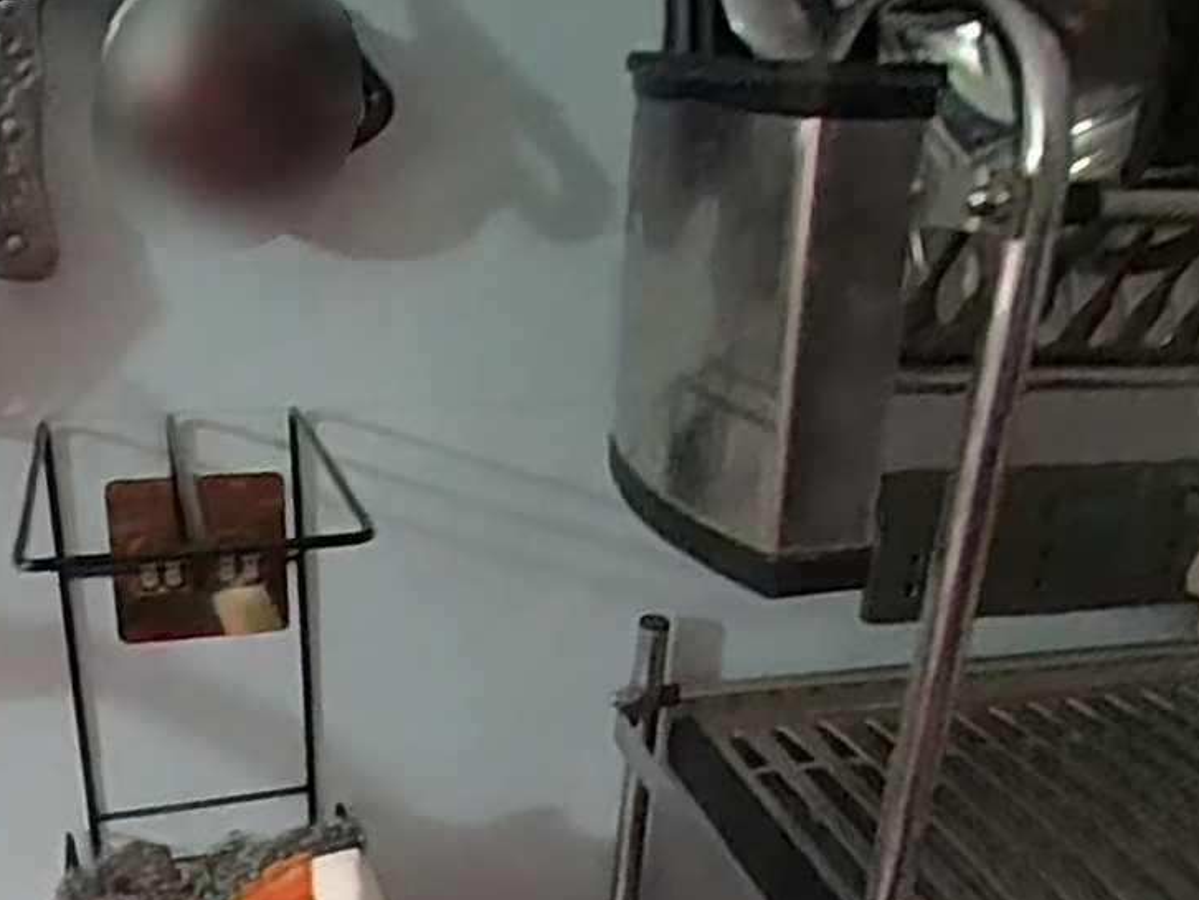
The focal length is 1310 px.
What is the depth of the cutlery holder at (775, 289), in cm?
44.2
